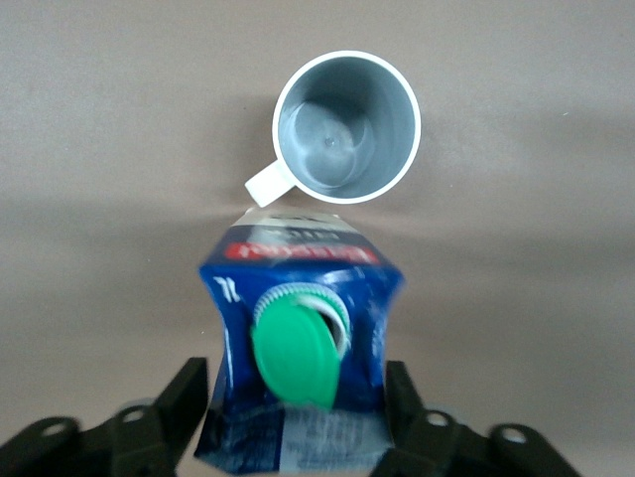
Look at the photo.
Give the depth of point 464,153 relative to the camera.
Roughly 31.4 cm.
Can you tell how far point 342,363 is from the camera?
12.8 cm.
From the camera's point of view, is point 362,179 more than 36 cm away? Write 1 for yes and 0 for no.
0
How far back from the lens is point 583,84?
Looks like 31.3 cm.
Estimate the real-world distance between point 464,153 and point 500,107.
It comes to 4.6 cm.
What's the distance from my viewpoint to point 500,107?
Its depth is about 31.0 cm.
